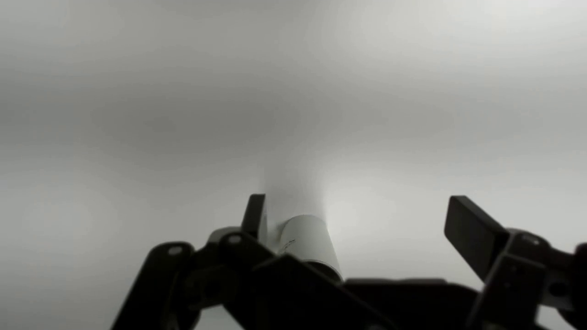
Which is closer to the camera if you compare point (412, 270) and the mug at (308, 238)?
Closer: the mug at (308, 238)
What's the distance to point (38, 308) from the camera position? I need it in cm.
It's about 54.0 cm away.
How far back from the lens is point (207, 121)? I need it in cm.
The camera is 43.9 cm from point (207, 121).
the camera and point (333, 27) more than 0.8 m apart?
no
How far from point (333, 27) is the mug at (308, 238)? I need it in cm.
About 25.5 cm.
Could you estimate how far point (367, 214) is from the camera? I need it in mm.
482 mm or so.
